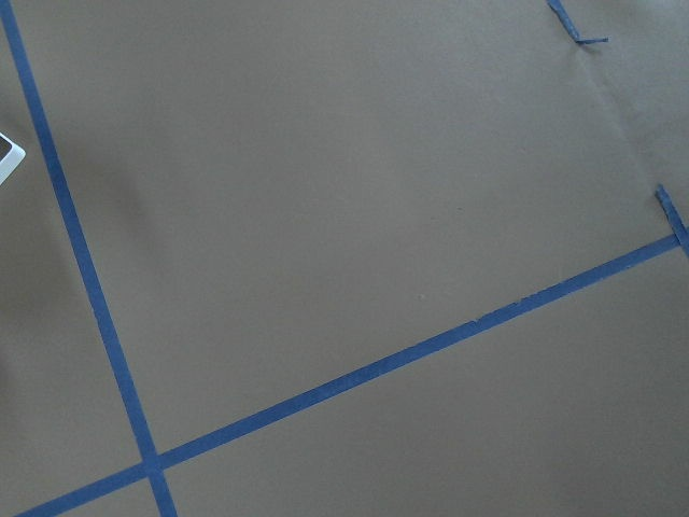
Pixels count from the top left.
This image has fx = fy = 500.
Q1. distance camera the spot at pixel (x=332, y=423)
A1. The depth of the spot at pixel (x=332, y=423) is 33 centimeters.

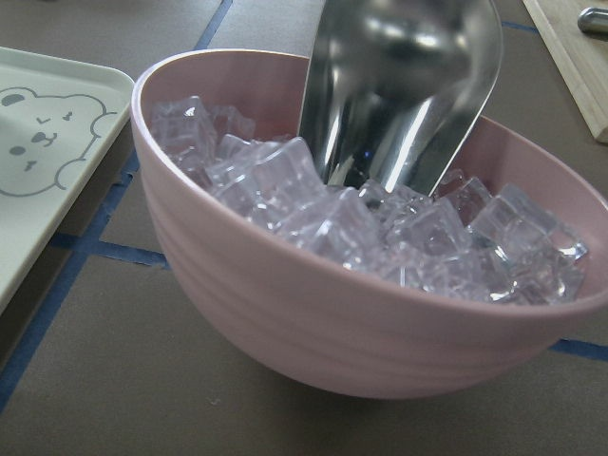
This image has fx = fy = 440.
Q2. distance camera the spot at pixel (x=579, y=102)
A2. The depth of the spot at pixel (x=579, y=102) is 41 centimeters.

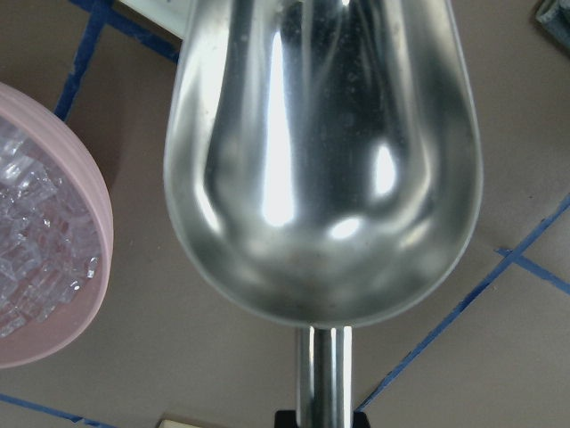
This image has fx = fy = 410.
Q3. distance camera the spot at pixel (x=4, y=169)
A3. The depth of the spot at pixel (x=4, y=169) is 23 centimeters.

